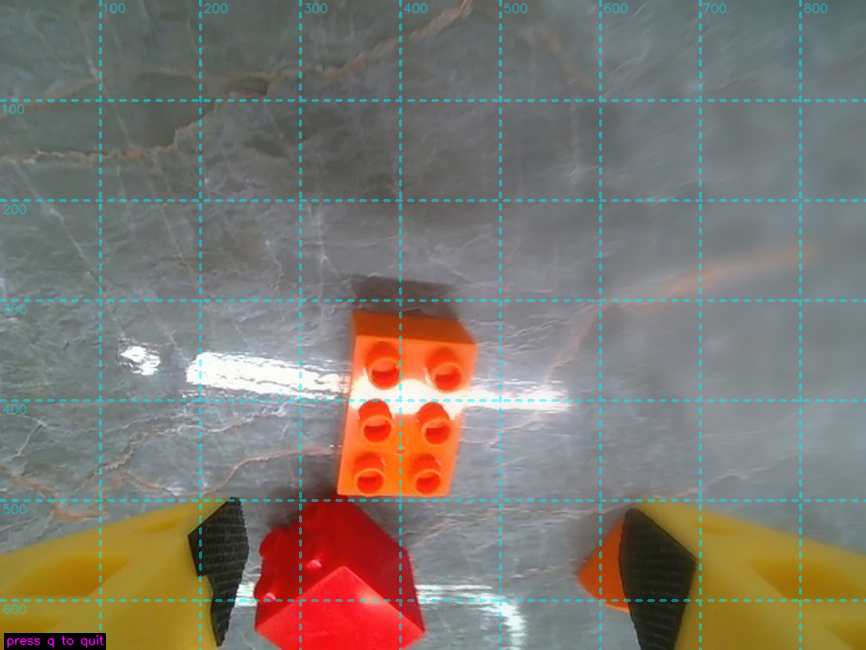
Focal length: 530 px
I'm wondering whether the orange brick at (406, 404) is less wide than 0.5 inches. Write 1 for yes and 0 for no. 0
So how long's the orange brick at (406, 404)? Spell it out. two inches
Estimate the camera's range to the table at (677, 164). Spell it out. six inches
